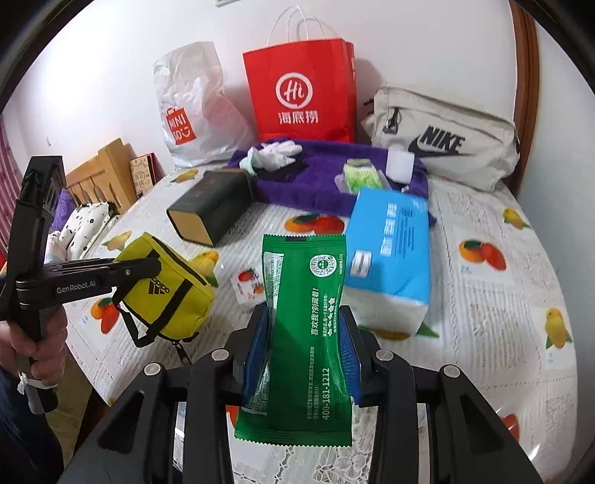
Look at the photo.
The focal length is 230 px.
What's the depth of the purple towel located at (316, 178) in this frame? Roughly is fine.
16 inches
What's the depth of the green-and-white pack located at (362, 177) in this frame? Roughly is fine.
14 inches
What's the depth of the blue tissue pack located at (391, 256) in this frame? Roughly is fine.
7 inches
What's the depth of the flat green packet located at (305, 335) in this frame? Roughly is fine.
4 inches
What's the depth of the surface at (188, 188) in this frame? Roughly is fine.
18 inches
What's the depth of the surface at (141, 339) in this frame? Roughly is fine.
7 inches
